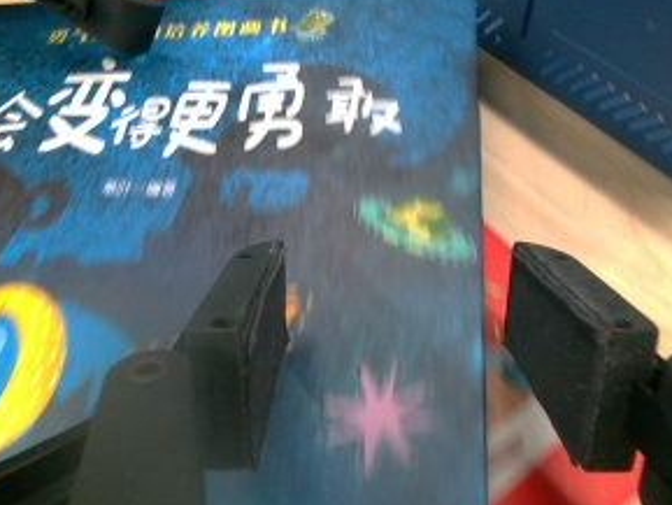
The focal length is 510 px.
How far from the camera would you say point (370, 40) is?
15.7 cm

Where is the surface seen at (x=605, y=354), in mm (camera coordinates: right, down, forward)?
(37, 14, 68)

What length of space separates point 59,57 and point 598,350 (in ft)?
0.620

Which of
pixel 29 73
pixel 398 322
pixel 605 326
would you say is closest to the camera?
pixel 605 326

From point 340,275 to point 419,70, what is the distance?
7.4cm

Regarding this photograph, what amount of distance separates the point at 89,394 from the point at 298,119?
0.273ft

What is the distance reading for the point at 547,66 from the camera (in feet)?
0.589

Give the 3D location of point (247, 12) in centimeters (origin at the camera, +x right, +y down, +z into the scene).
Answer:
(-3.0, -8.3, 17.4)

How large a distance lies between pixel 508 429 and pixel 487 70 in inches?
5.58

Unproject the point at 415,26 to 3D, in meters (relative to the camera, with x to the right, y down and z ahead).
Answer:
(0.025, -0.071, 0.158)

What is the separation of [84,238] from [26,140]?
57mm

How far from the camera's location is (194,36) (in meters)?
0.172

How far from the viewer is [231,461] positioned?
7.3 centimetres

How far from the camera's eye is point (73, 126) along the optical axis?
0.506 ft

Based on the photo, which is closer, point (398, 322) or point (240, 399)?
point (240, 399)

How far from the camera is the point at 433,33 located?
154 mm

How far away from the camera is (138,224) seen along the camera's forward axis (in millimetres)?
120

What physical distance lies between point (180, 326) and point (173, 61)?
0.105 metres

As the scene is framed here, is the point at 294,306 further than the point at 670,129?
No

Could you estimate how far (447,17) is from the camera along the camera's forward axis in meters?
0.158

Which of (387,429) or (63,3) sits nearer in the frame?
(387,429)

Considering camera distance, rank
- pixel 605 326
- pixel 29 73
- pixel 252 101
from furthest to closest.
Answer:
pixel 29 73 > pixel 252 101 > pixel 605 326

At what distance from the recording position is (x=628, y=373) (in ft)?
0.225
